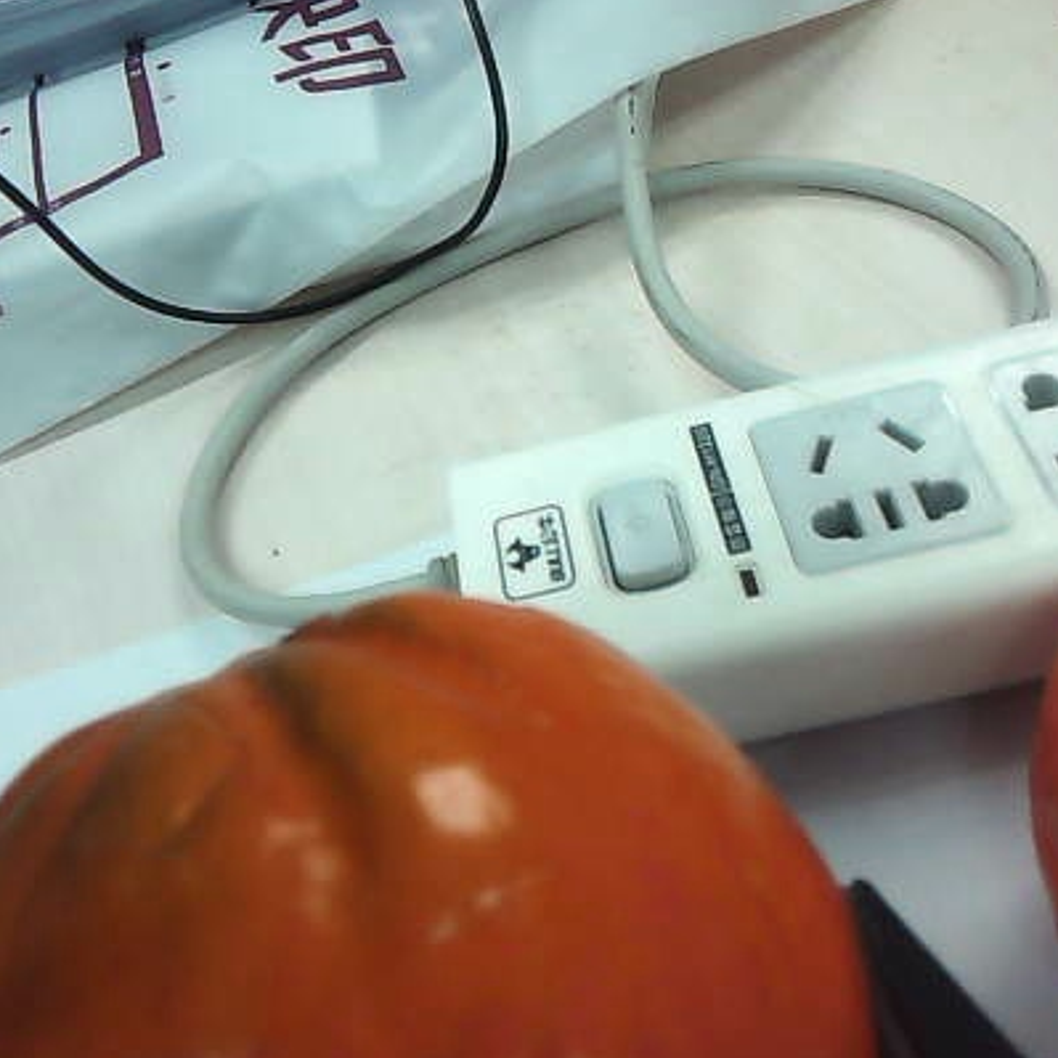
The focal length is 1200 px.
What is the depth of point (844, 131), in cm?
32.0
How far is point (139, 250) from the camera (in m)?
0.306
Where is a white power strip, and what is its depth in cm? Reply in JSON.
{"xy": [876, 539], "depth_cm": 19.4}
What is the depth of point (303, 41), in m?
0.348
